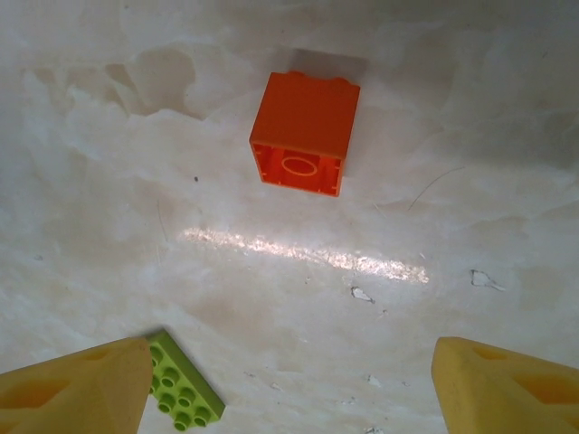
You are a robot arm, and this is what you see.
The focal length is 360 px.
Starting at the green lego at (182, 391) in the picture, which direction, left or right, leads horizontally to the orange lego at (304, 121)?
right
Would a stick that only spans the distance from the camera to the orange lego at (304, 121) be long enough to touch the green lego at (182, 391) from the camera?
no
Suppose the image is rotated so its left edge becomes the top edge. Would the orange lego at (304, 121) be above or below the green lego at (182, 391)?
below
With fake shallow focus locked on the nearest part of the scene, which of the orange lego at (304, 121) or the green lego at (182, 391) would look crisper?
the orange lego
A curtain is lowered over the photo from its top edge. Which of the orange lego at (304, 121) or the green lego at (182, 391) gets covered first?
the orange lego
